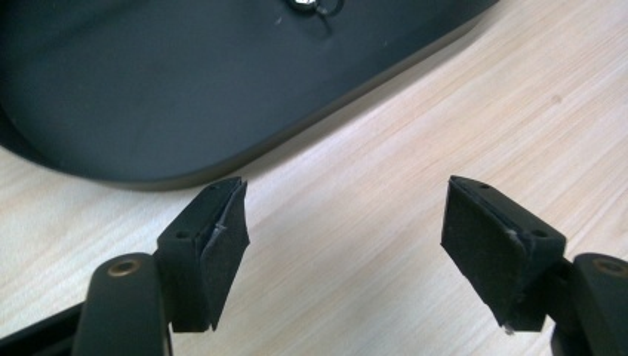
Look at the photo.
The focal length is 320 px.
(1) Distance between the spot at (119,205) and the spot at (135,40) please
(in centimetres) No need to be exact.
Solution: 8
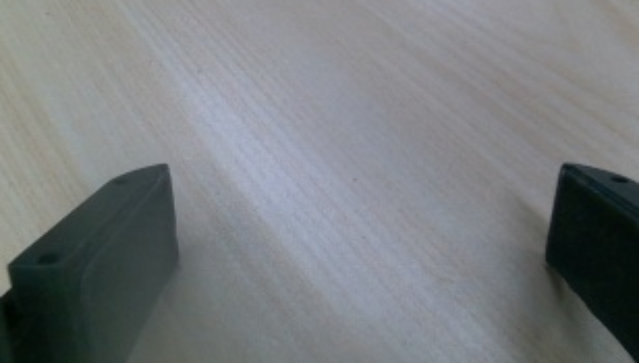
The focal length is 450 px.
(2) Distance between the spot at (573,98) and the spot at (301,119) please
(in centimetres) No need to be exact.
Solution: 7
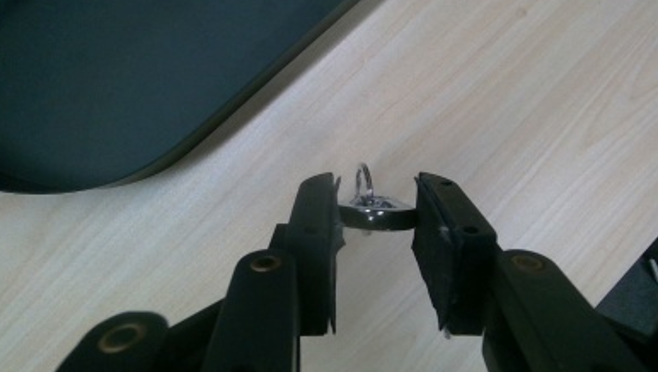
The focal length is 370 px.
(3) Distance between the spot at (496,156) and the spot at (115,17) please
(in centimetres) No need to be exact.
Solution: 21
